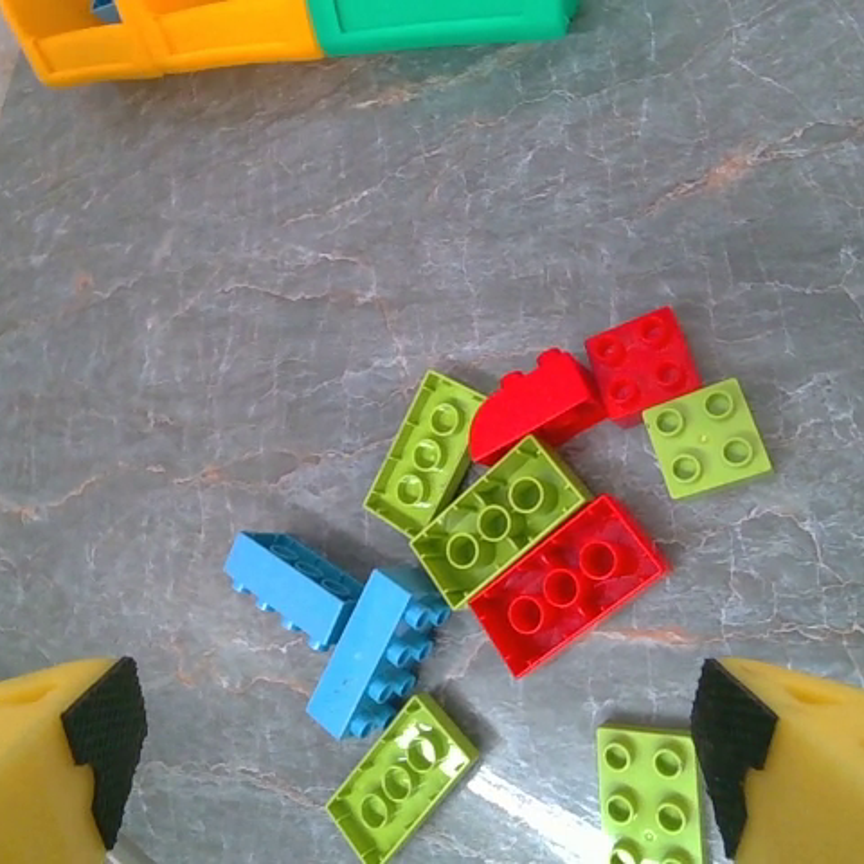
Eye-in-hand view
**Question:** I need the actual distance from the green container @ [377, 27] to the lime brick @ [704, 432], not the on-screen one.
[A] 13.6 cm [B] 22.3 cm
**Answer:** B

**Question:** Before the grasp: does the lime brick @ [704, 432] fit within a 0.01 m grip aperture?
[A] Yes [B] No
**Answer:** B

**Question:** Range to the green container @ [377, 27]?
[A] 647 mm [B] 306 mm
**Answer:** B

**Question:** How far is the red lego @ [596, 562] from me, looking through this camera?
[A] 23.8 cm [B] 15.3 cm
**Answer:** A

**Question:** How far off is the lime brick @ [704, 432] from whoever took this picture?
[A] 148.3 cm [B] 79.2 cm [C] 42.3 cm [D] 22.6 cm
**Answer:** D

